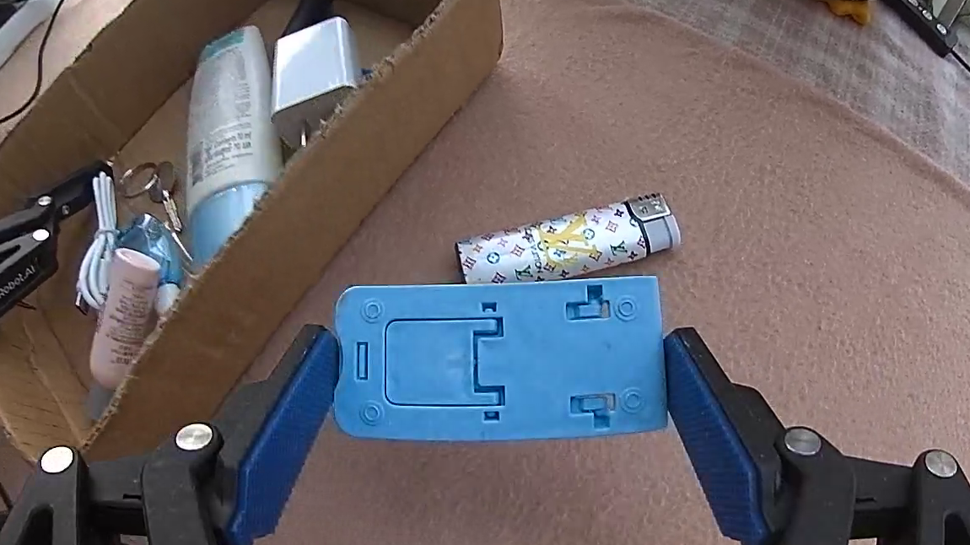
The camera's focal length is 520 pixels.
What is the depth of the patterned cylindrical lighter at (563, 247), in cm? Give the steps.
Actual span ≈ 8.1 cm
Edges: (461, 273), (675, 220)
Span in pixels = √((675 - 461)² + (273 - 220)²) = 220 px
Depth = focal length × actual span / span in pixels = 520 × 8.1 / 220 = 19.1 cm
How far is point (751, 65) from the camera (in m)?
0.236
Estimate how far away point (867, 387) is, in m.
0.156
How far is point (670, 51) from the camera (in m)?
0.244
